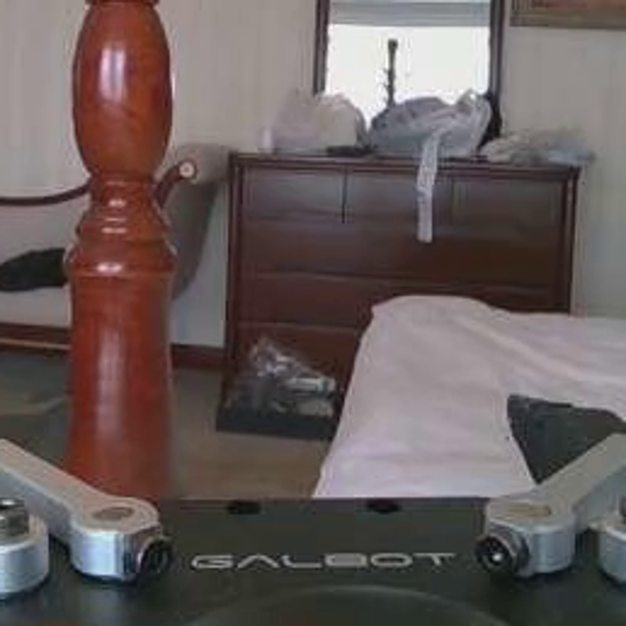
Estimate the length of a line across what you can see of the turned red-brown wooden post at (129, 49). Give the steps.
Physical span: about 6.7 cm
Edges: (76, 49), (166, 49)
Span in the image = 166 - 76 = 90 px
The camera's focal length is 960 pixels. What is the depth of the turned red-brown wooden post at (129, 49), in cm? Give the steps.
Depth = focal length * physical span / span in the image = 960 * 6.7 / 90 = 71.5 cm
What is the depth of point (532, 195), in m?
3.156
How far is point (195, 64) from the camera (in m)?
3.842
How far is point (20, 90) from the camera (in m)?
3.986
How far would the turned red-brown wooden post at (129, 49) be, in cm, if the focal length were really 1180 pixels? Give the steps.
Depth = focal length * physical span / span in the image = 1180 * 6.7 / 90 = 87.8 cm
